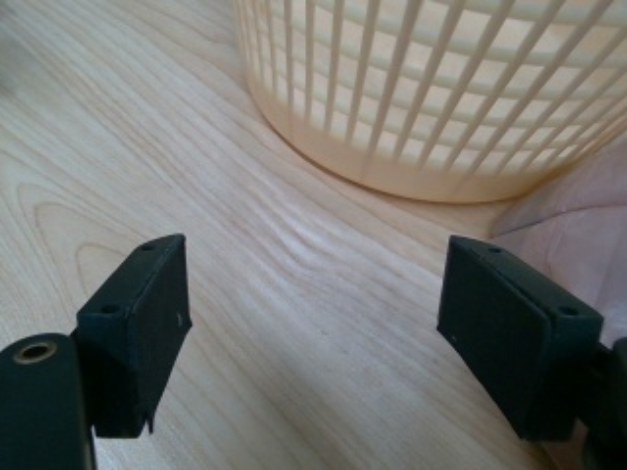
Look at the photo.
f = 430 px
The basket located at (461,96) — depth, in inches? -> Around 5.2 in.
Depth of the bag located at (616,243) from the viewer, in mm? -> The depth is 123 mm.
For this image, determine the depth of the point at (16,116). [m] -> It's 0.194 m away.
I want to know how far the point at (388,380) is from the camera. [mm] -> 149 mm from the camera.
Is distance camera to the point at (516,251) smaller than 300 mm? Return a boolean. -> True
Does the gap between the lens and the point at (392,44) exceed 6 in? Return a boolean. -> False
